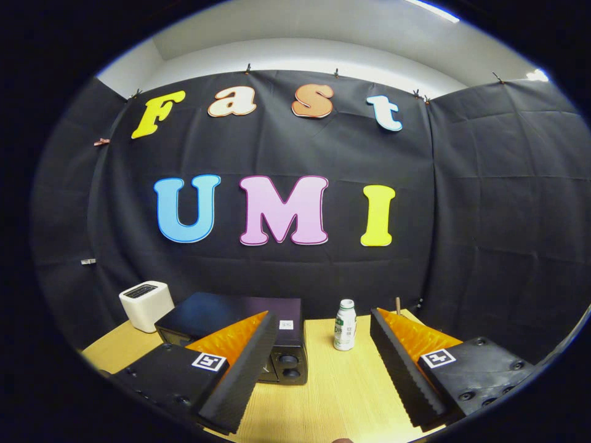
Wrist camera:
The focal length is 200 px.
Operator: Say the depth of the square black-and-white marker tag located at <209, 362>. [centimetres] Tell me briefly.
Robot: The square black-and-white marker tag located at <209, 362> appears at a camera distance of 6.0 centimeters.
Operator: Pixel <194, 168> is how far from the square black-and-white marker tag located at <209, 362>? [centimetres] Tell me briefly.
Robot: Straight-line distance, the square black-and-white marker tag located at <209, 362> to pixel <194, 168>: 89.8 centimeters.
Operator: Pixel <355, 290> is how far from pixel <293, 258>? [centimetres] Tell me briefly.
Robot: Measured in 3D, the distance from pixel <293, 258> to pixel <355, 290> is 33.7 centimeters.
Operator: distance from camera to pixel <355, 290>? [centimetres] Tell me briefly.
Robot: Along the camera's viewing axis, pixel <355, 290> is 84.2 centimeters out.
